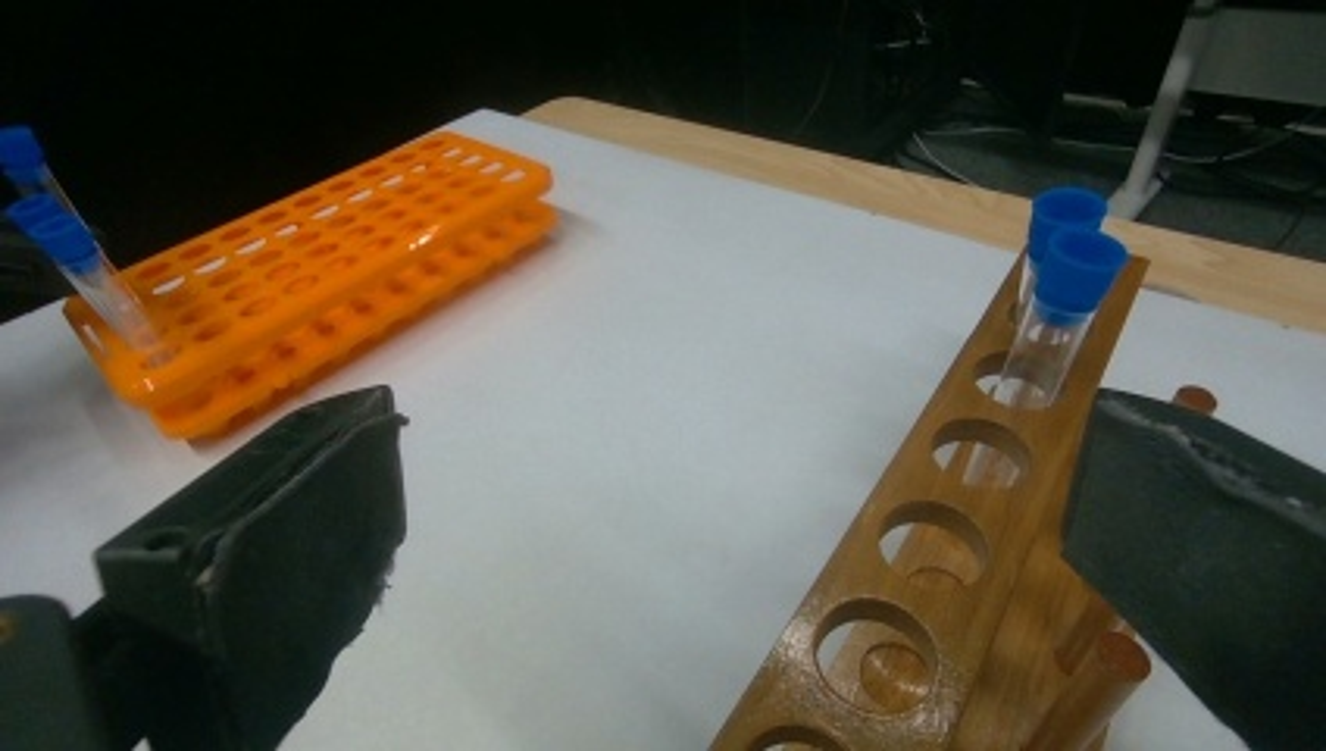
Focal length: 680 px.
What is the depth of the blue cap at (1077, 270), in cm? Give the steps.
True size ≈ 2.0 cm
Edge pixels: (1057, 311), (1096, 233)
Size in the image = √((1096 - 1057)² + (311 - 233)²) = 87 px
Depth = focal length · true size / size in the image = 680 · 2.0 / 87 = 15.6 cm
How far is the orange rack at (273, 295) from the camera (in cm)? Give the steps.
True size ≈ 23.9 cm
Edge pixels: (110, 383), (544, 166)
Size in the image = √((544 - 110)² + (383 - 166)²) = 485 px
Depth = focal length · true size / size in the image = 680 · 23.9 / 485 = 33.5 cm
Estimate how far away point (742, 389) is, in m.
0.312
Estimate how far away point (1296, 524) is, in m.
0.058
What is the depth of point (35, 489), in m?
0.320
